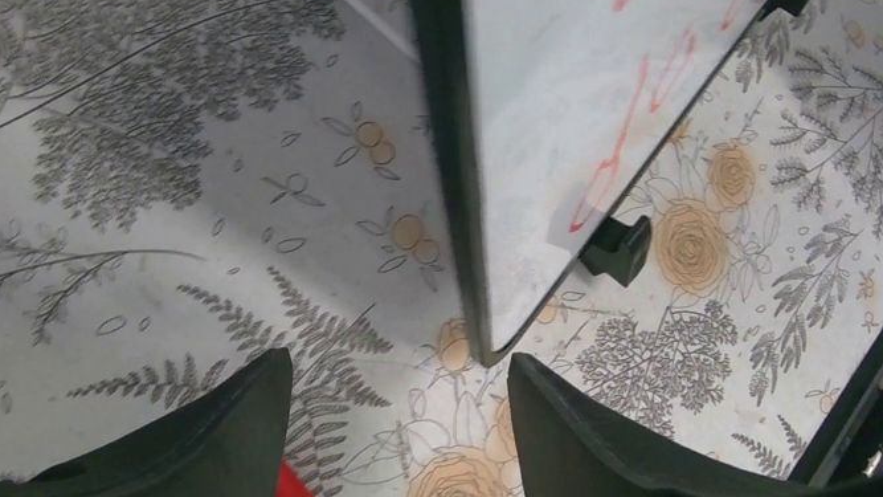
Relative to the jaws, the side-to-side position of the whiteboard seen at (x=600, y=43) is 36 mm to the right.
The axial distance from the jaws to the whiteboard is 18 mm.
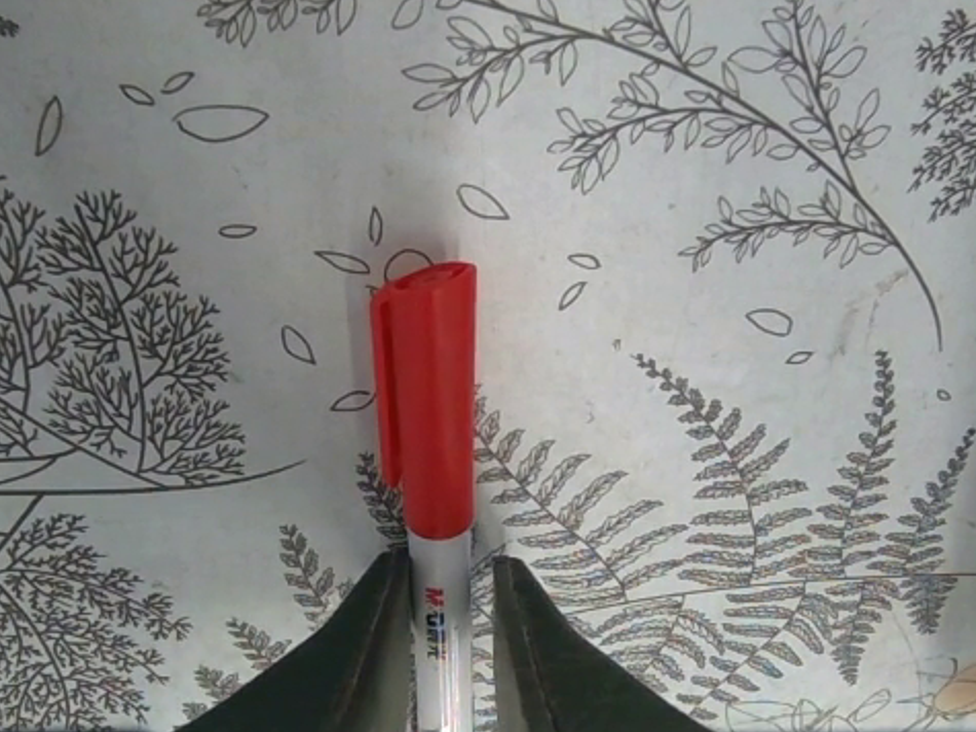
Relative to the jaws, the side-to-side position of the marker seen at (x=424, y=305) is 4 mm to the left.
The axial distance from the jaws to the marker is 12 mm.
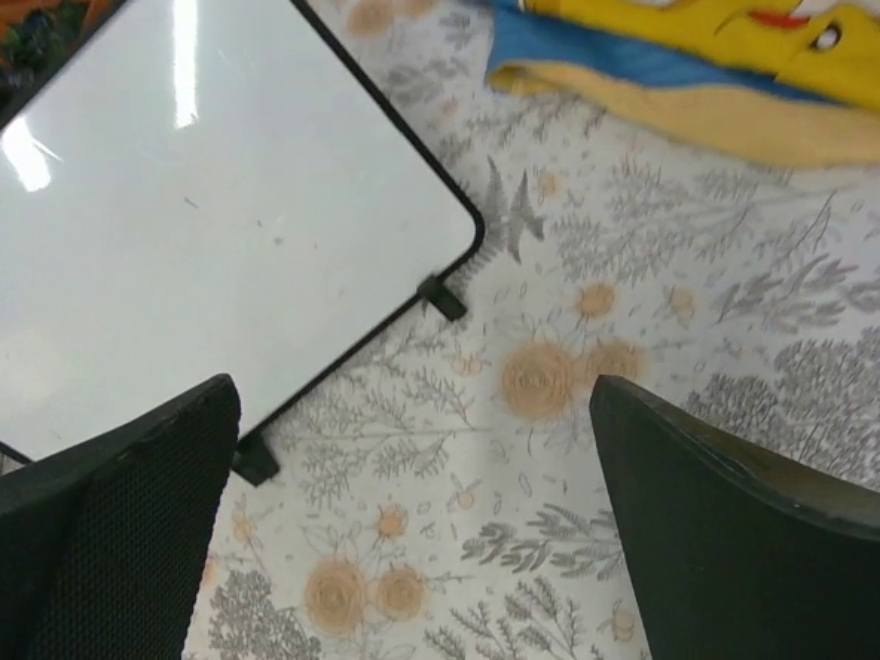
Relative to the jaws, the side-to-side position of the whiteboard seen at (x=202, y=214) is 111 mm to the left.
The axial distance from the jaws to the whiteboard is 166 mm.
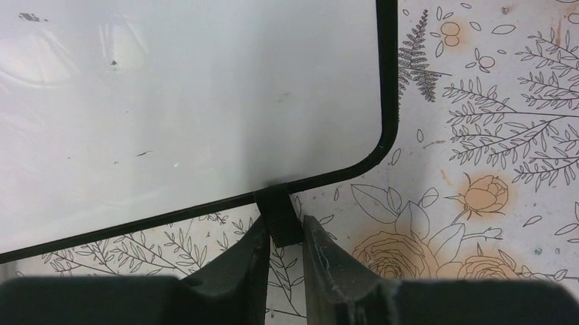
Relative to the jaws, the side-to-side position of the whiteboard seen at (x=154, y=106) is 70 mm to the left.
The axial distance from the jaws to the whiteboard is 59 mm.
